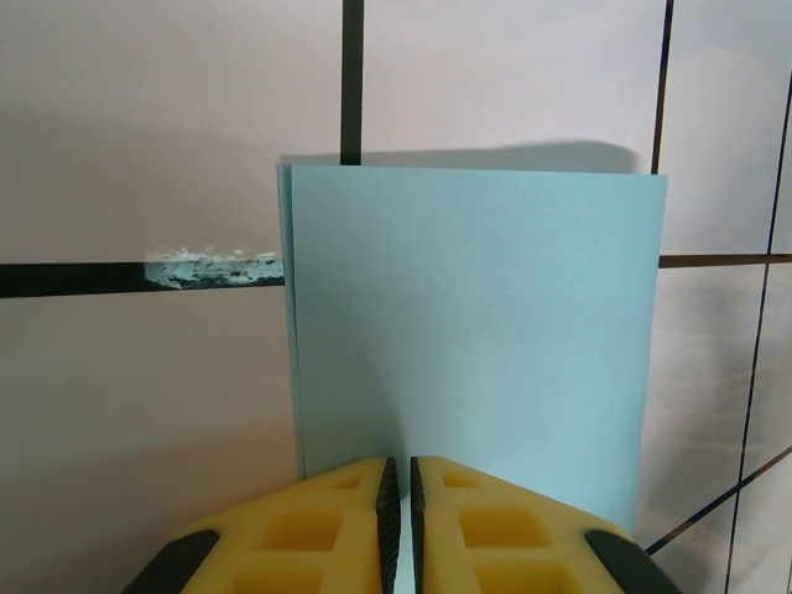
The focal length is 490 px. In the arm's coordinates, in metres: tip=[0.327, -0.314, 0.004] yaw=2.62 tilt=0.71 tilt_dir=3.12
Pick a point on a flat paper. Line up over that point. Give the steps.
Flat paper: pixel (470, 322)
Where the gripper would land: (397, 476)
Offset right in the image ≈ 0.018 m
Offset up in the image ≈ 0.029 m
Image right, in the arm's axes = (cos(yaw), sin(yaw)) = (cos(2.62), sin(2.62)) = (-0.867, 0.498)
Image up, in the arm's axes = (-sin(yaw), cos(yaw)) = (-0.498, -0.867)
Move = offset right * image right + offset up * image up = 0.018 * (-0.867, 0.498) + 0.029 * (-0.498, -0.867) = (-0.030, -0.016) m
Goal = tip + move = (0.327, -0.314) + (-0.030, -0.016) = (0.297, -0.330) m
Length of the move = sqrt((-0.030)^2 + (-0.016)^2) = 0.034 m
Already lined up (within 0.02 m)? 0.034 >= 0.02, so no
